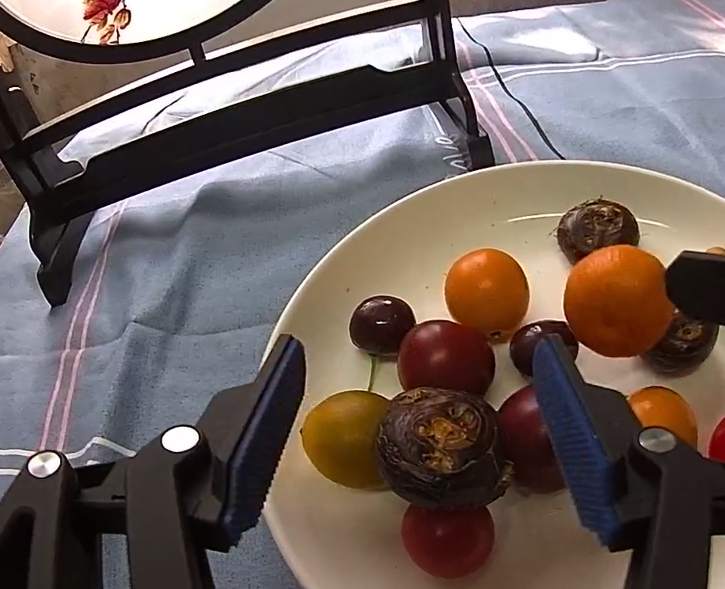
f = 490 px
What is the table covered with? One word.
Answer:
Tablecloth
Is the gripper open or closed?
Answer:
The gripper is open, with its jaws spread apart.
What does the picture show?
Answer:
A robot gripper with blue-padded jaws is over a white plate of assorted small fruits and dark, round, root-like items, with a black stand behind it on a blue cloth.
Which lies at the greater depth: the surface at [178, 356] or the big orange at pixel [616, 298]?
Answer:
The surface at [178, 356].
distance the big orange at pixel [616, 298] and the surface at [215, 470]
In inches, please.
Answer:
5.1 in.
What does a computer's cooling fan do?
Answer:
It moves air over hot parts to keep them from overheating.
